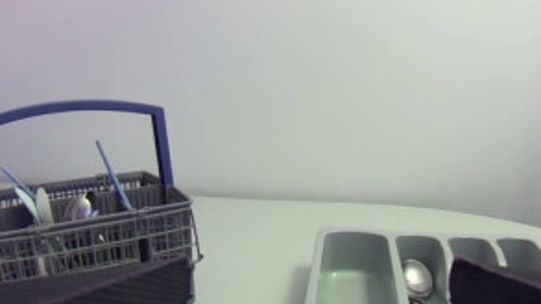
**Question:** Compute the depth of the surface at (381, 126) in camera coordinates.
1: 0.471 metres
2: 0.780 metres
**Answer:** 2

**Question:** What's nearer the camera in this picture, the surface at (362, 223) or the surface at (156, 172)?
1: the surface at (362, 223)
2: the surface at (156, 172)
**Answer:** 1

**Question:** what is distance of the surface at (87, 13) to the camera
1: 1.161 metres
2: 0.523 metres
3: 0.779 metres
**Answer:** 3

